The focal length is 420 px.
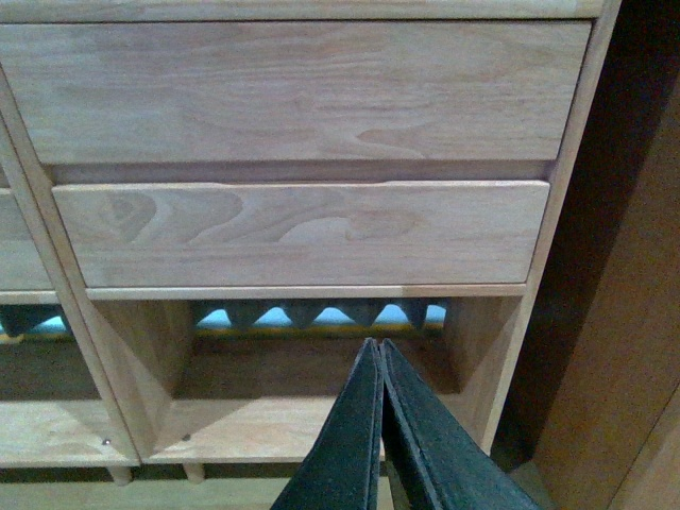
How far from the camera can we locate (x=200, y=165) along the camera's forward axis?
1.493ft

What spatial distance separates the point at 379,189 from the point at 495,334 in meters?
0.324

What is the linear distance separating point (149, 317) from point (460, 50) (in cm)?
62.1

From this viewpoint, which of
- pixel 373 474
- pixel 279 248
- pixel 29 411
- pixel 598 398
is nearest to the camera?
pixel 373 474

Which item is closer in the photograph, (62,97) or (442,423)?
(442,423)

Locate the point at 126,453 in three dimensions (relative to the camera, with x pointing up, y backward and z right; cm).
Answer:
(-32.8, -71.2, -36.2)

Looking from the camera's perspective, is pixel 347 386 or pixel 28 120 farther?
pixel 28 120

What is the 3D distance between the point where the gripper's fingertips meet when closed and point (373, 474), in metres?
0.038

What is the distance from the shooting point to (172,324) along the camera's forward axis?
830mm

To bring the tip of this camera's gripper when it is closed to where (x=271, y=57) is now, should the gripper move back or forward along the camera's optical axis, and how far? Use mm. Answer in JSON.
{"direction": "forward", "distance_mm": 290}

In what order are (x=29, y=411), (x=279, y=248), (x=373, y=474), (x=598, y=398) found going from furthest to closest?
(x=29, y=411) → (x=598, y=398) → (x=279, y=248) → (x=373, y=474)

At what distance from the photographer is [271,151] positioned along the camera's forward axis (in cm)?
44.1

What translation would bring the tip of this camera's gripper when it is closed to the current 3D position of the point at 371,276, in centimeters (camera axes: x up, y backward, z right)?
(0.2, -42.4, 3.1)

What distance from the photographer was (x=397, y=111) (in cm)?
41.9

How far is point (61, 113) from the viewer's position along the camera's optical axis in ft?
1.366

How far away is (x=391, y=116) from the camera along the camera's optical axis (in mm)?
421

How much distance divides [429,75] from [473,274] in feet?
0.801

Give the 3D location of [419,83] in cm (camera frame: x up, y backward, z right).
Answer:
(17.0, -40.5, 7.6)

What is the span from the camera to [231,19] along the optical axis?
1.224 feet

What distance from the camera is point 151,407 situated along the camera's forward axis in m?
0.737

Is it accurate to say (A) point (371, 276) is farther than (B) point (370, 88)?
Yes

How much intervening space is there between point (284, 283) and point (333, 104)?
22.3 cm

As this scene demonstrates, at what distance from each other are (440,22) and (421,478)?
40.5cm

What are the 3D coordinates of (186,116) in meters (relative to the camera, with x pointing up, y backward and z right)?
(0.143, -0.420, -0.153)

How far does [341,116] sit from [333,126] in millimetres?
14

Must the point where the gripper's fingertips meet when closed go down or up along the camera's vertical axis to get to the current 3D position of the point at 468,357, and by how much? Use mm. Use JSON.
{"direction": "down", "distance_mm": 158}

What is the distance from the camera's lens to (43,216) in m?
0.475
